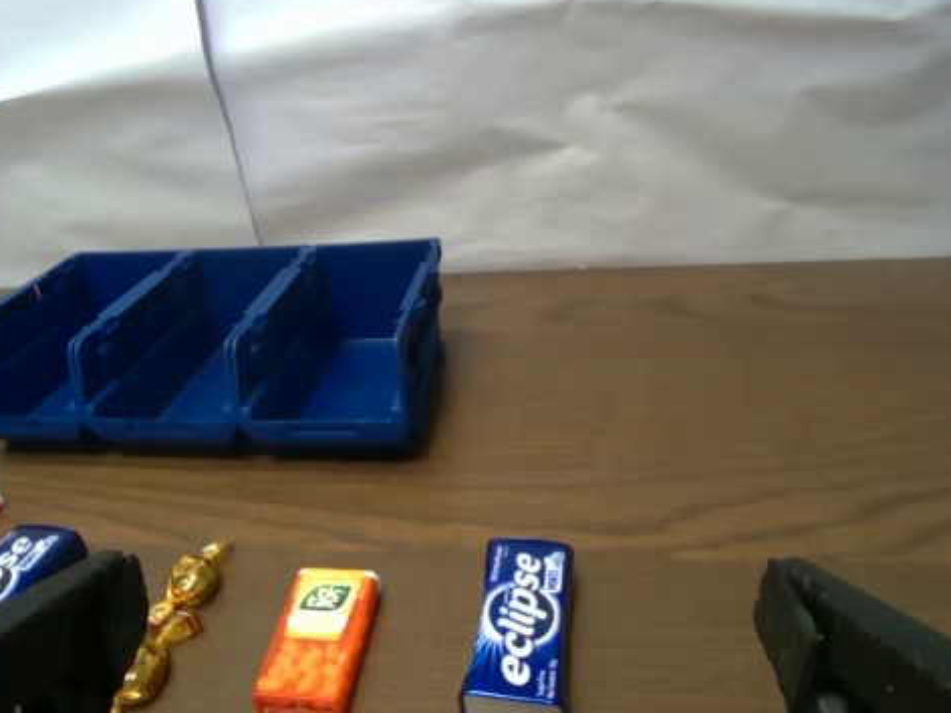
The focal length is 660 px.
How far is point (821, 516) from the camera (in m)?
0.326
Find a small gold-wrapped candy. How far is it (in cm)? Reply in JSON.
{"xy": [146, 679], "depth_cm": 8.9}
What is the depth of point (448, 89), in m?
0.540
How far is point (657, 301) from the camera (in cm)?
54.2
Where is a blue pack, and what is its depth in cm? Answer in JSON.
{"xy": [516, 675], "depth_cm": 24.2}
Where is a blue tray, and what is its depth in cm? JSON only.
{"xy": [266, 347], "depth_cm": 40.3}
